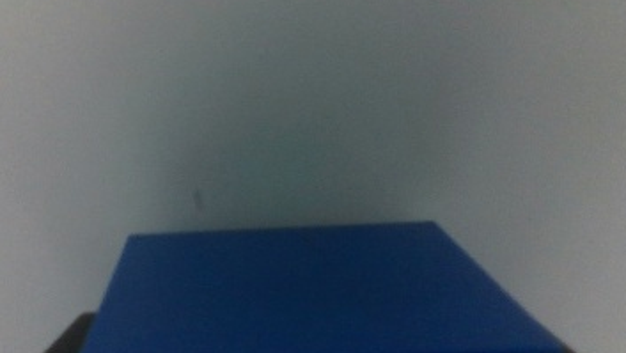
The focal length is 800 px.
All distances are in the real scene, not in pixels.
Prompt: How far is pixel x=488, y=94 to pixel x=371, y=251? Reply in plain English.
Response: Pixel x=488, y=94 and pixel x=371, y=251 sit about 4cm from each other.

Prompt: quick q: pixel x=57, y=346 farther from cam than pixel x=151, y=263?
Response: no

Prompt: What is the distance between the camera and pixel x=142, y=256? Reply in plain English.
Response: In this image, the depth of pixel x=142, y=256 is roughly 13cm.

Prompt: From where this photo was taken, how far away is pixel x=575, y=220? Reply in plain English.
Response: Pixel x=575, y=220 is at a depth of 16cm.

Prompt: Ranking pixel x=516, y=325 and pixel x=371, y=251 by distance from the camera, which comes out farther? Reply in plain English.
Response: Of the two, pixel x=516, y=325 and pixel x=371, y=251, the farther is pixel x=371, y=251.

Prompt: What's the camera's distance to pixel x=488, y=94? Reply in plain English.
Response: Pixel x=488, y=94 lies at roughly 15cm from the camera.

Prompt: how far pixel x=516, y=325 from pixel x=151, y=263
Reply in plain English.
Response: A string stretched from pixel x=516, y=325 to pixel x=151, y=263 would measure 6cm.

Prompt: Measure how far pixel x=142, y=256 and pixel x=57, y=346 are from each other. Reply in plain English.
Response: A straight line from pixel x=142, y=256 to pixel x=57, y=346 would be 3cm long.

